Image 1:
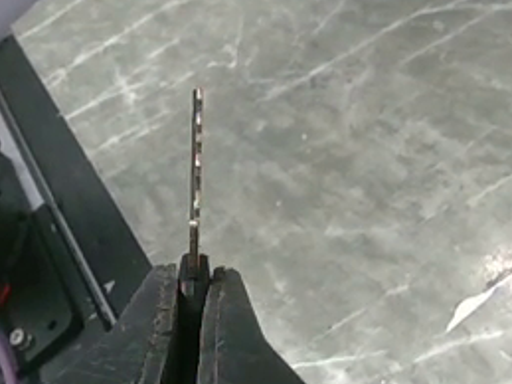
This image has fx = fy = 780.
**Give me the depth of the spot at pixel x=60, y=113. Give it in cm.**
approx. 59.2 centimeters

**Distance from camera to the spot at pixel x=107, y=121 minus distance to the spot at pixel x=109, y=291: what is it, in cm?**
approx. 8.6 centimeters

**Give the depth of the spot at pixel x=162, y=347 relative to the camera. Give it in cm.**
approx. 10.2 centimeters

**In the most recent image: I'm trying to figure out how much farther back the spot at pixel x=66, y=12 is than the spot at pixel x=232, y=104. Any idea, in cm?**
approx. 16.6 centimeters

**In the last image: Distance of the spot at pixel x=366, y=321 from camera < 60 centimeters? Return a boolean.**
true

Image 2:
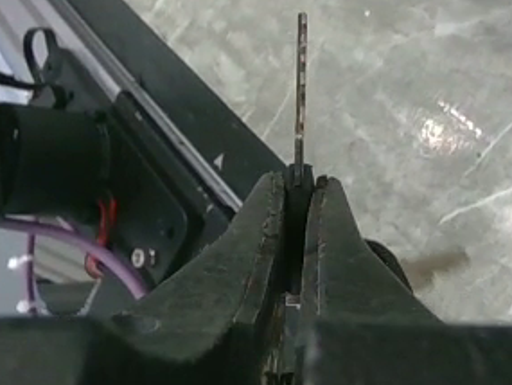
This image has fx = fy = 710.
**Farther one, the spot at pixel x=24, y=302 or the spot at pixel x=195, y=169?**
the spot at pixel x=24, y=302

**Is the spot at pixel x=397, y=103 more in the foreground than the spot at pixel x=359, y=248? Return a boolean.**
false

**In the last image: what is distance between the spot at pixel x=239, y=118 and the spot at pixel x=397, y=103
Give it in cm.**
approx. 9.8 centimeters

